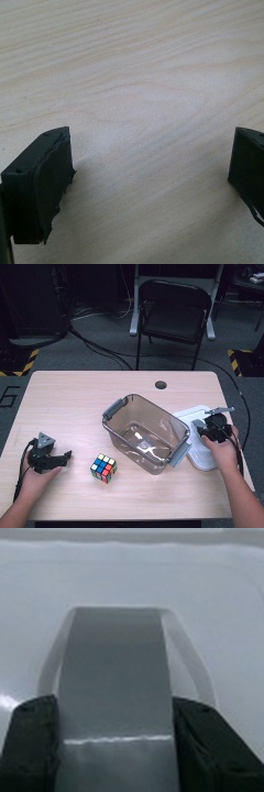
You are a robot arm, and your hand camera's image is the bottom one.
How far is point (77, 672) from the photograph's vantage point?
4.13 inches

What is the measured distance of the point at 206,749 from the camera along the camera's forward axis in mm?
83

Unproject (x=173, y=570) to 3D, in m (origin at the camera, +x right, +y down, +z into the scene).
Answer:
(0.015, -0.033, 0.185)

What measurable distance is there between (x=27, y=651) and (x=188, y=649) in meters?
0.056

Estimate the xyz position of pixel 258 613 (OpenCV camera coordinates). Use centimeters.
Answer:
(4.5, -1.6, 18.2)

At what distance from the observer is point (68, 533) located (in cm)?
18.0

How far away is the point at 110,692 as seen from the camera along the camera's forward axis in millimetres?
97

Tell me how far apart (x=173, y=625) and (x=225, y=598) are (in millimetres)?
23

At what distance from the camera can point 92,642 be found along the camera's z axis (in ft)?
0.395

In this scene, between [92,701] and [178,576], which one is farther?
[178,576]

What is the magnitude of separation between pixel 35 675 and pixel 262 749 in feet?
0.255

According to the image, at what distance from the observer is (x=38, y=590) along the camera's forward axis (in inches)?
6.74

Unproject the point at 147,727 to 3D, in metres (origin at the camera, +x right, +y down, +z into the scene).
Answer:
(0.003, 0.013, 0.090)

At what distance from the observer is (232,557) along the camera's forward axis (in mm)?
192

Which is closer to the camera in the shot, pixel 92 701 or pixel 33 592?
pixel 92 701

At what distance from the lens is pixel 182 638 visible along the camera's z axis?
173mm

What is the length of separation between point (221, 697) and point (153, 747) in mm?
81

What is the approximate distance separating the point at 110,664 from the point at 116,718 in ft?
0.066

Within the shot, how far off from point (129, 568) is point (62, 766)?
111 millimetres

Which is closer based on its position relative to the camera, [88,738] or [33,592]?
[88,738]

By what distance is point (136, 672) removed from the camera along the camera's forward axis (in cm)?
10.5
